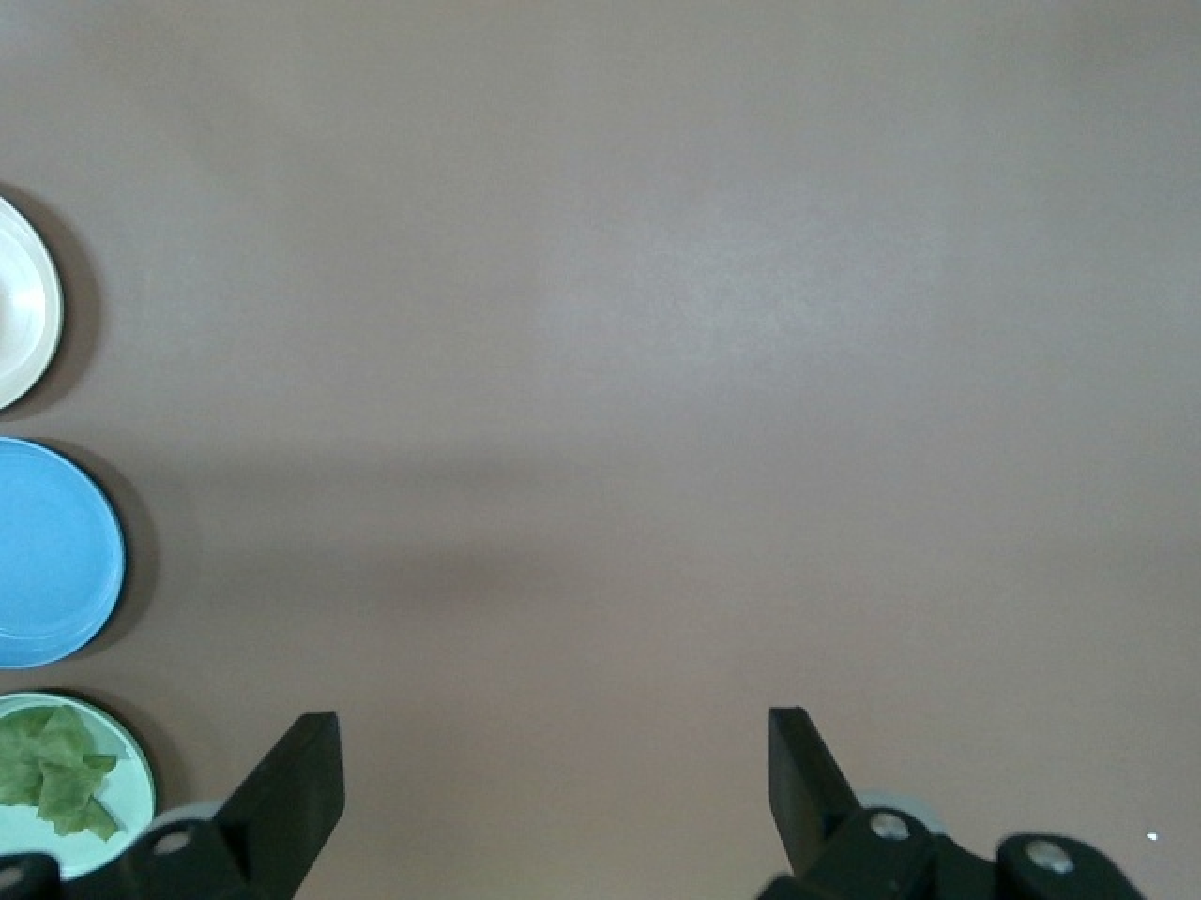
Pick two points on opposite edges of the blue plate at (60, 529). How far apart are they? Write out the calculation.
Physical size ≈ 17.0 cm
Opposite edges: (62, 458), (62, 657)
Size in pixels = 657 - 458 = 199 px
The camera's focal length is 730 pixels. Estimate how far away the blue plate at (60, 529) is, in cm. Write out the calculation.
Distance = focal length · physical size / size in pixels = 730 · 17.0 / 199 = 62.4 cm
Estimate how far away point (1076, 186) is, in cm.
59.1
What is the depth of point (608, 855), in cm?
66.2
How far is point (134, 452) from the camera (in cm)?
61.4
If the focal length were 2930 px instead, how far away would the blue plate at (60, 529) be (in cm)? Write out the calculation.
Distance = focal length · physical size / size in pixels = 2930 · 17.0 / 199 = 250.3 cm
